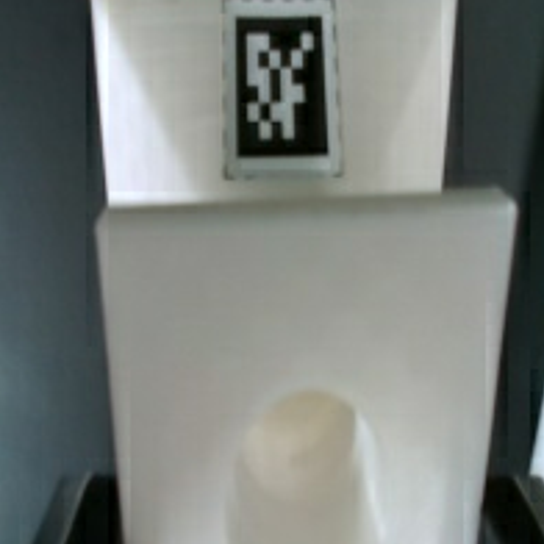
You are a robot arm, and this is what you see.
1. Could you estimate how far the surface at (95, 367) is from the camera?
131 millimetres, roughly.
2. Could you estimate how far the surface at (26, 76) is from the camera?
112 millimetres, roughly.
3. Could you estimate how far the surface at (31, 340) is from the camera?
127 millimetres, roughly.
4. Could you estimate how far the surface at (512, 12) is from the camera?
118 millimetres, roughly.
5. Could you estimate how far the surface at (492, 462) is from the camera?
147 millimetres, roughly.
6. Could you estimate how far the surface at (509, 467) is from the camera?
149 millimetres, roughly.
